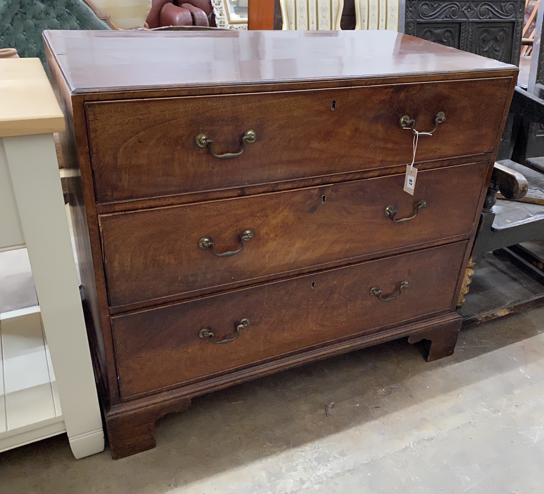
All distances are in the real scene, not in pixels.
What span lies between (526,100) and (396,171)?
0.72 meters

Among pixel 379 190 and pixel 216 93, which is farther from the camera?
pixel 379 190

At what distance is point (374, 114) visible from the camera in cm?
98

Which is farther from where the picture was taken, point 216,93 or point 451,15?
point 451,15

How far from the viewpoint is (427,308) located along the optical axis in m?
1.35

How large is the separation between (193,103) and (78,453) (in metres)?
0.80

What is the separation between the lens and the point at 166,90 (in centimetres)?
80

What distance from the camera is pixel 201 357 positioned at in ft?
3.59

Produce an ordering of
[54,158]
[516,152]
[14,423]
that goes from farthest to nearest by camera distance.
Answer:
[516,152]
[14,423]
[54,158]

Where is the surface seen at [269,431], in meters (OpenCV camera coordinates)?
(-0.01, 0.44, 1.20)

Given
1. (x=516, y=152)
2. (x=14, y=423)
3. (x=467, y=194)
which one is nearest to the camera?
(x=14, y=423)

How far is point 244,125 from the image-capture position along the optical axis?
877 mm

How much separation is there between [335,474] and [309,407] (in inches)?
8.0

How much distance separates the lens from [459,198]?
1197 millimetres

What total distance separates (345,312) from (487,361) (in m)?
0.51

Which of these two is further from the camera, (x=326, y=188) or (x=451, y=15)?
(x=451, y=15)

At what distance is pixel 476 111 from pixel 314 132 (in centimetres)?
40

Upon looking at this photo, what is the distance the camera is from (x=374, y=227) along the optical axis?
1.13 metres

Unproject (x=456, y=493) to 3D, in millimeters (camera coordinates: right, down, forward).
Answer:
(395, 529, 1069)

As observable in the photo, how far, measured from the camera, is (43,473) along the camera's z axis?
3.53 feet

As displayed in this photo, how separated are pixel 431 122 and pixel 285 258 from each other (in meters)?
0.42

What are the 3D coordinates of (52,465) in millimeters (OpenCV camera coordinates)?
(-480, 479, 1092)

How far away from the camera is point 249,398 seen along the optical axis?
129cm
